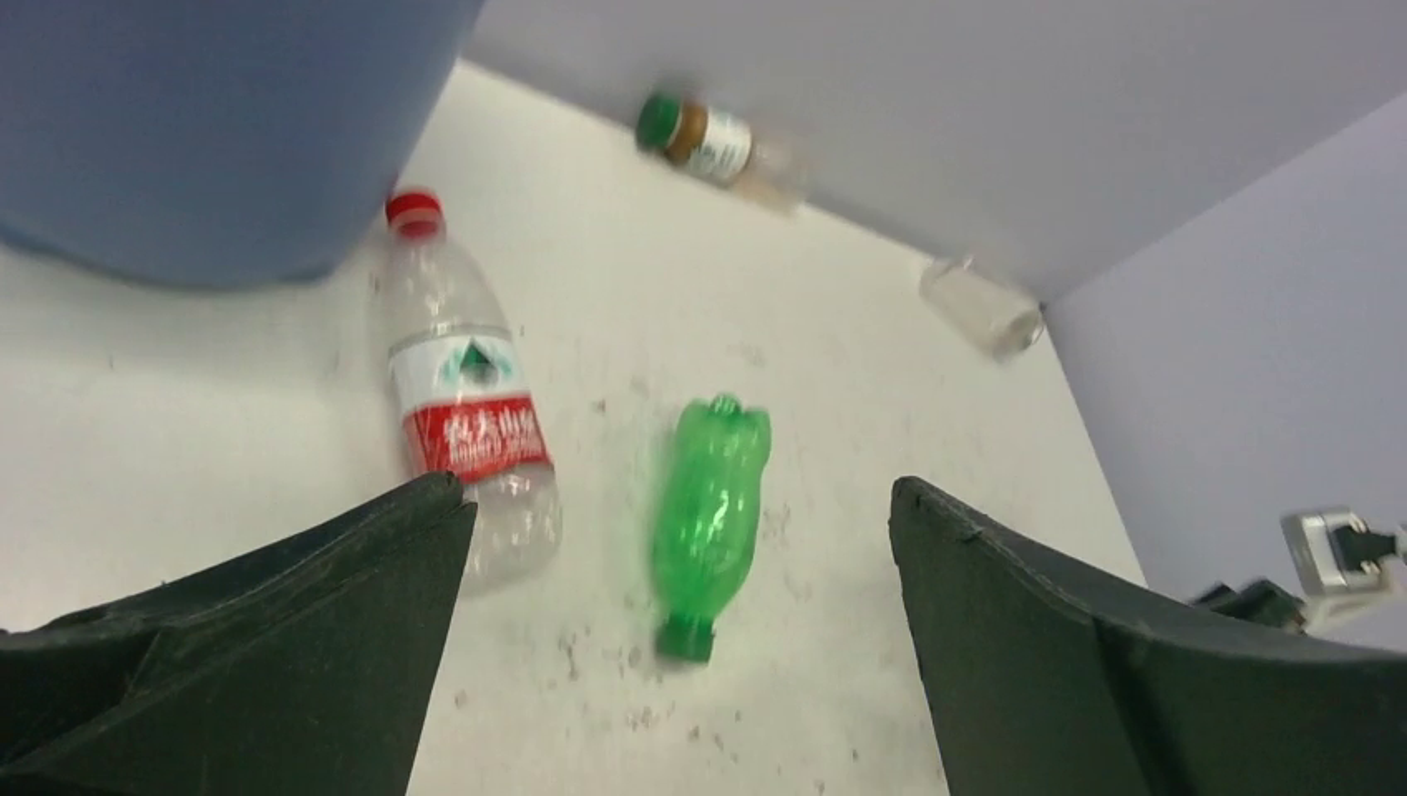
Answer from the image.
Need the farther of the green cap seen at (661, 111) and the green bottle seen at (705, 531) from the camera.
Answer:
the green cap
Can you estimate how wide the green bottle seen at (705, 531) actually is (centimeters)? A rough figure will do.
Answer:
6 cm
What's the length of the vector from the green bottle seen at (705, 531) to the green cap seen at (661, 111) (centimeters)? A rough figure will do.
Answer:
37 cm
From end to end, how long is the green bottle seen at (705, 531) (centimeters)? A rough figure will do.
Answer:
16 cm
